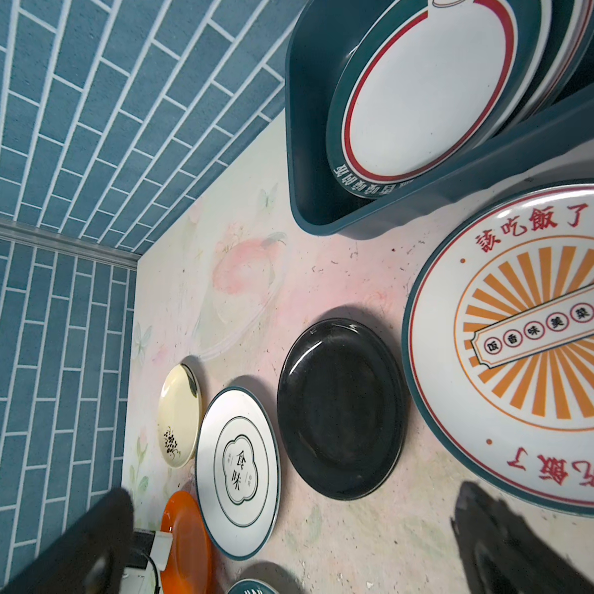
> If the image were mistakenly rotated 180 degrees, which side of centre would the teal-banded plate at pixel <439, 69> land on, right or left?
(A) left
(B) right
A
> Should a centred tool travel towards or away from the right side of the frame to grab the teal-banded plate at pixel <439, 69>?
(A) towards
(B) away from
A
